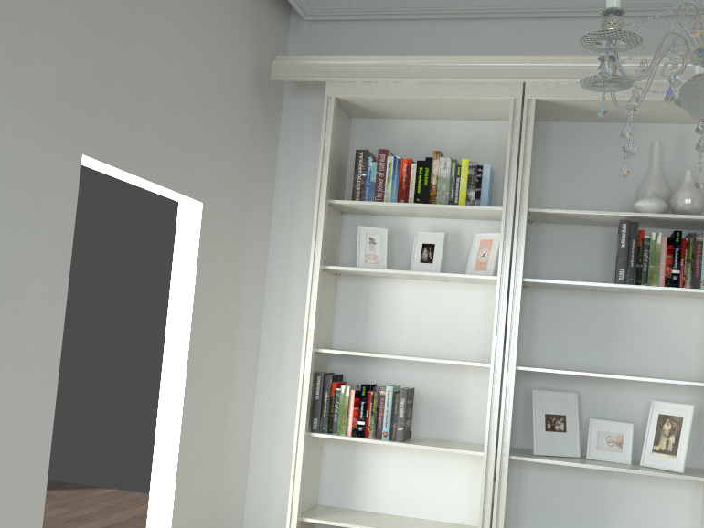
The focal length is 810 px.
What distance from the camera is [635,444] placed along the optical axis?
3806 millimetres

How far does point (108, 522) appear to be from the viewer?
578cm

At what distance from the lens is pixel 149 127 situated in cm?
319

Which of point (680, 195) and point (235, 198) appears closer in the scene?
point (680, 195)

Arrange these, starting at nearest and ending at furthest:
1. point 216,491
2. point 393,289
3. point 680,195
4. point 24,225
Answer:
point 24,225, point 680,195, point 216,491, point 393,289

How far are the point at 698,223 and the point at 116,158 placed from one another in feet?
8.29

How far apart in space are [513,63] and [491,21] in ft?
1.90

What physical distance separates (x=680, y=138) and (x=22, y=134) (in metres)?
2.96

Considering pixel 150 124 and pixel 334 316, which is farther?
pixel 334 316

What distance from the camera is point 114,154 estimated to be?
117 inches

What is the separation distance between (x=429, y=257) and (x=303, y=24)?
1.51m

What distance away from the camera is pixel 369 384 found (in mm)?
4032

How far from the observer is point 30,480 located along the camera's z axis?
2.61 m

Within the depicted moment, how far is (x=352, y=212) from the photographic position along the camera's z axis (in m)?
4.25

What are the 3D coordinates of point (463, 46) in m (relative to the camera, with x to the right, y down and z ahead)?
(0.58, -1.14, 4.26)

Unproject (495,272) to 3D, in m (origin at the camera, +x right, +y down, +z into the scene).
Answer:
(0.73, 0.04, 4.08)

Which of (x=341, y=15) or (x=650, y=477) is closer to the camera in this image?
(x=650, y=477)

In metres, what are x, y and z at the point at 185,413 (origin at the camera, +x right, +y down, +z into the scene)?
(-0.74, 0.66, 3.60)

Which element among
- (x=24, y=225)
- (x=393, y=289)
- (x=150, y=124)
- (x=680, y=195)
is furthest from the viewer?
(x=393, y=289)

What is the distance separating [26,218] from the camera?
254cm

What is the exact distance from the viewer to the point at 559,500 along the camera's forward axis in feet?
12.7

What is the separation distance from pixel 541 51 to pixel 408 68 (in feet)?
2.48

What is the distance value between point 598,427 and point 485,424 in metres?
0.55
